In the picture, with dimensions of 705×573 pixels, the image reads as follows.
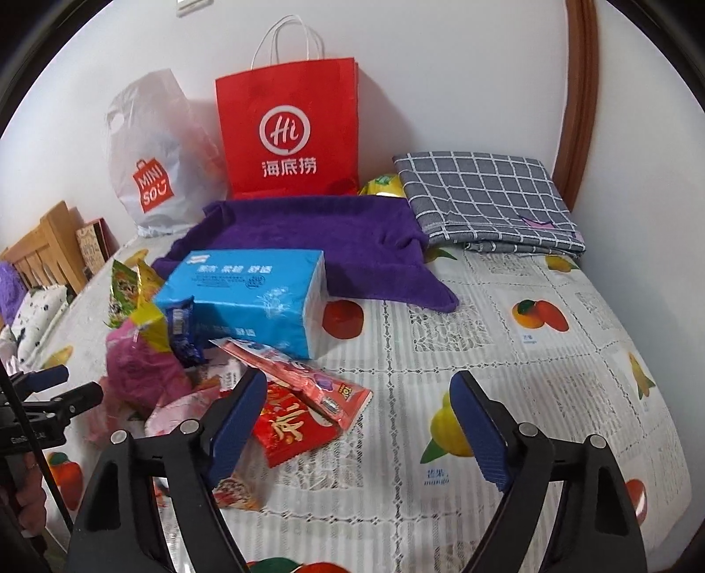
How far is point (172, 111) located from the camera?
0.295m

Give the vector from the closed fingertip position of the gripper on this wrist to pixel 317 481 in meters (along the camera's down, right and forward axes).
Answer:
(0.080, -0.028, 0.016)

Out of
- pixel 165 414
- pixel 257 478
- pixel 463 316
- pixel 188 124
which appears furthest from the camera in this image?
pixel 188 124

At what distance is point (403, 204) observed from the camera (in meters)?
0.404

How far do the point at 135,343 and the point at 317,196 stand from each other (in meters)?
0.359

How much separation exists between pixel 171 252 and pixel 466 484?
0.413 m

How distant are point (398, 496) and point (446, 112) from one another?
1.892ft

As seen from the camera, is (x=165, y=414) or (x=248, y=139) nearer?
(x=165, y=414)

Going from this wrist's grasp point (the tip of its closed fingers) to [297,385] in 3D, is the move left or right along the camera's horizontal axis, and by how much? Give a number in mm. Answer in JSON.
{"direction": "left", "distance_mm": 44}

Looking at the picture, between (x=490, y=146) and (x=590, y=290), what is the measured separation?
13.70 inches

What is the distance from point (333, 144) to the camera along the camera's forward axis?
373mm

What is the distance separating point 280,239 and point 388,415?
0.291m

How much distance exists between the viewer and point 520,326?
249 mm

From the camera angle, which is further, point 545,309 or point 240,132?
point 240,132

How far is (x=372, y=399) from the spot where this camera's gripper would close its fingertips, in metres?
0.079

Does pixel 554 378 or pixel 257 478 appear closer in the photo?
pixel 257 478

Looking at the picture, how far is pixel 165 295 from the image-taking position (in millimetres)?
205

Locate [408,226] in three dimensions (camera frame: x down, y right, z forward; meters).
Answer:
(-0.100, 0.068, 0.355)

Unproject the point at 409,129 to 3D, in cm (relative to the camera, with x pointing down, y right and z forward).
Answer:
(-32.8, 9.9, 44.2)

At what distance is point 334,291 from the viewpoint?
0.285 meters

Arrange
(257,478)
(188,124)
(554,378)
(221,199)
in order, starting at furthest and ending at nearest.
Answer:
(221,199), (188,124), (554,378), (257,478)

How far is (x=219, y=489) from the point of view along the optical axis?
0.370ft

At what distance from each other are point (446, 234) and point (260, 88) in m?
0.360

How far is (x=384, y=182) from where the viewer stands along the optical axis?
0.439m

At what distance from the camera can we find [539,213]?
1.326 feet

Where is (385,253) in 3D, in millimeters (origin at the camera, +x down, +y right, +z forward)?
(-58, 34, 337)

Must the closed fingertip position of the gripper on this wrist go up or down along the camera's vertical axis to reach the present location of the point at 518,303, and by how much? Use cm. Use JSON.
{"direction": "up", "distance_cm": 3.2}
